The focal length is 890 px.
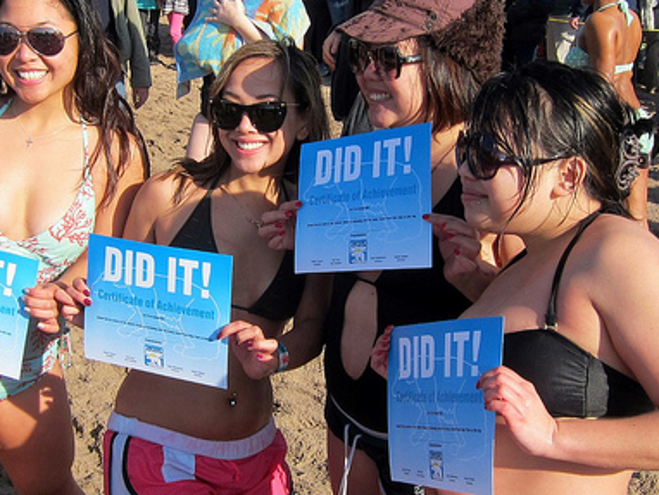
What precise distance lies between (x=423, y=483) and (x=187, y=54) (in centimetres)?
348

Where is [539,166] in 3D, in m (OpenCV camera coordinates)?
(0.40, -0.16, 1.75)

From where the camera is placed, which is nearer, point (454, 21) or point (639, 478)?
point (454, 21)

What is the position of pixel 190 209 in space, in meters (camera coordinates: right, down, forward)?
(-0.37, -0.10, 2.36)

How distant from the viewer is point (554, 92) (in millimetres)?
1748

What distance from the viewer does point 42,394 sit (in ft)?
8.24

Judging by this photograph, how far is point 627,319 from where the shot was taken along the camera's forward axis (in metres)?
1.60

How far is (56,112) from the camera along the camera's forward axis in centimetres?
247

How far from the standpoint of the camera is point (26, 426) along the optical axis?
2.49m

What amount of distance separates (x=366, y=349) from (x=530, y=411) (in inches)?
27.1

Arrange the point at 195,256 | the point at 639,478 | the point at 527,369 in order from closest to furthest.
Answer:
the point at 527,369 → the point at 195,256 → the point at 639,478

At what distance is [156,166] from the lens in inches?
296

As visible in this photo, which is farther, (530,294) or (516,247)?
(516,247)

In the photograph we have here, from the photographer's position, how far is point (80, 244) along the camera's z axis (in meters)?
2.40

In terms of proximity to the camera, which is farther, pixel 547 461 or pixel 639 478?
pixel 639 478

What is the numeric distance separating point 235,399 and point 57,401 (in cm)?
60

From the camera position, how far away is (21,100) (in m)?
2.49

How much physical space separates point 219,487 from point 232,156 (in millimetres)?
877

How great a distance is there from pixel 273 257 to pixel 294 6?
3.03 metres

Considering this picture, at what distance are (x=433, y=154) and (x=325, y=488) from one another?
2.01 metres

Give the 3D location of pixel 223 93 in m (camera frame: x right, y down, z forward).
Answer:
(-0.28, -0.41, 2.34)

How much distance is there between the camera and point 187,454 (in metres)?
2.27

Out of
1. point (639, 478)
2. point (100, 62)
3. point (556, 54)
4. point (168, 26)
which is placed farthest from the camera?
point (168, 26)
